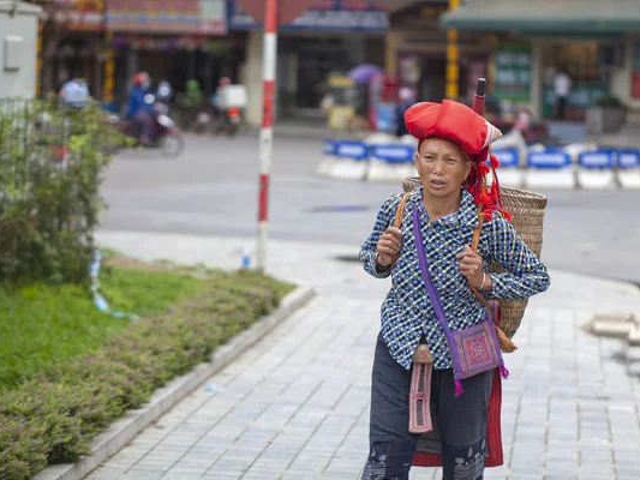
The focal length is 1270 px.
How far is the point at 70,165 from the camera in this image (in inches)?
352

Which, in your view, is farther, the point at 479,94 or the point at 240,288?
the point at 240,288

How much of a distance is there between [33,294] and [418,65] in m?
32.1

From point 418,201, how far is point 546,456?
2.39m

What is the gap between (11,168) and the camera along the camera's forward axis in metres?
8.78

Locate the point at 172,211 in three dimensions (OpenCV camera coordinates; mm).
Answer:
(-2051, -392, 17683)

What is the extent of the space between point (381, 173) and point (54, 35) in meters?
11.6

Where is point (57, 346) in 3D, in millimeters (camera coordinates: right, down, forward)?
(-1543, 624, 7477)

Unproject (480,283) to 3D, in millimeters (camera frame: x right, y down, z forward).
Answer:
(538, 147, 4251)

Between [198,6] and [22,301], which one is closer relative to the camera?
[22,301]

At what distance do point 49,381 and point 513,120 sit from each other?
24405mm

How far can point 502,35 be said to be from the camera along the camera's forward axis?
38.6 m

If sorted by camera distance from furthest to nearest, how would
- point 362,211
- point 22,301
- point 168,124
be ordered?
point 168,124 → point 362,211 → point 22,301

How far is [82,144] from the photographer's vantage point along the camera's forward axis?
8.81m

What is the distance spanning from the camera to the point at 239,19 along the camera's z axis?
134 feet

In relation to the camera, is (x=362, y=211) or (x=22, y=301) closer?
(x=22, y=301)

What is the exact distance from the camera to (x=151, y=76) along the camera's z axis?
46.2 m

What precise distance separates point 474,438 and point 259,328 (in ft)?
15.9

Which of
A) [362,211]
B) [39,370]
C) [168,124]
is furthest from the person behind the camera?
[168,124]

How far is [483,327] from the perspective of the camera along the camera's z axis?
172 inches

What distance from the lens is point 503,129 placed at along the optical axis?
29744 mm

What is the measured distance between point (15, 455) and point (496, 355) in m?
2.00

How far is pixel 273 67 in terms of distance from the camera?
10.6 meters
